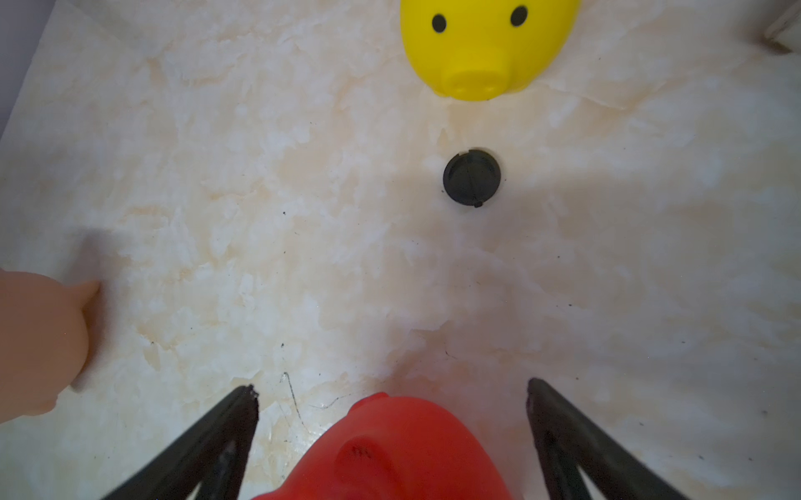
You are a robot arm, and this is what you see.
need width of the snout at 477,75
Around 0.036 metres across.
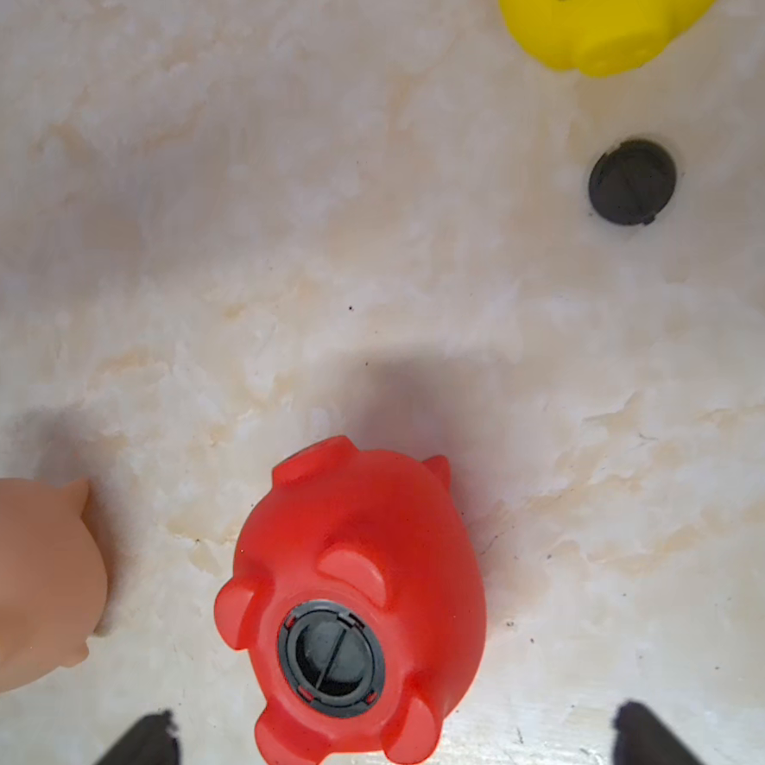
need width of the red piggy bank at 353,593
Around 0.101 metres across.
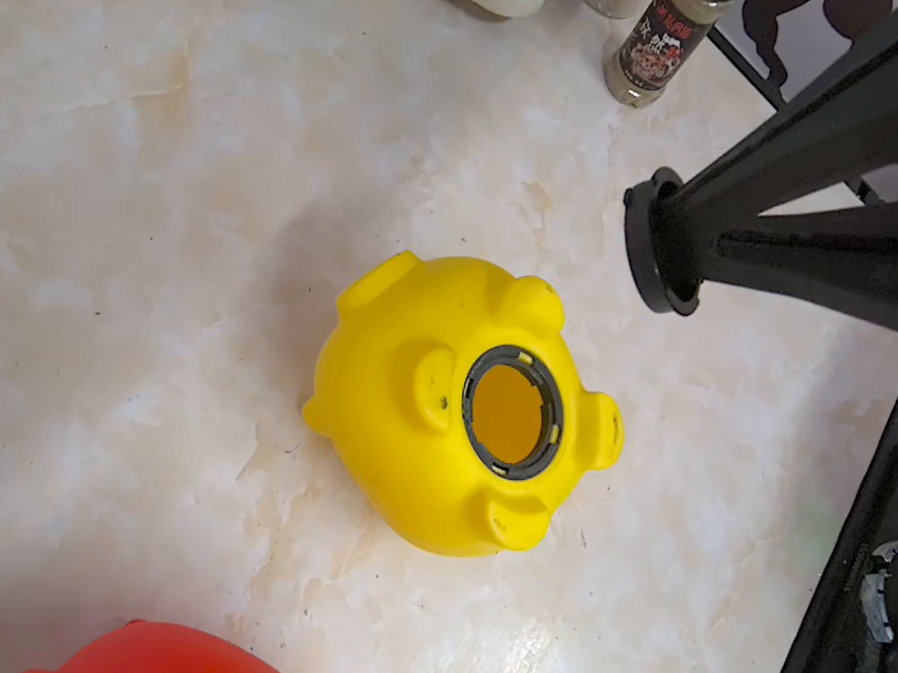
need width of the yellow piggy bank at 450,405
Around 0.097 metres across.
